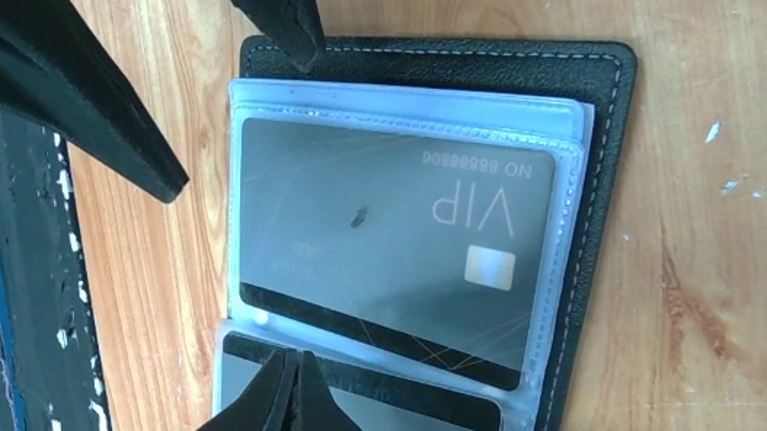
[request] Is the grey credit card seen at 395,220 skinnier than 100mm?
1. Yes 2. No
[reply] 1
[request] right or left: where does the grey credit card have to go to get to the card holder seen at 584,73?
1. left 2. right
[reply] 2
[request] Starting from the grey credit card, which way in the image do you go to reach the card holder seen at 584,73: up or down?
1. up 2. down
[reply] 1
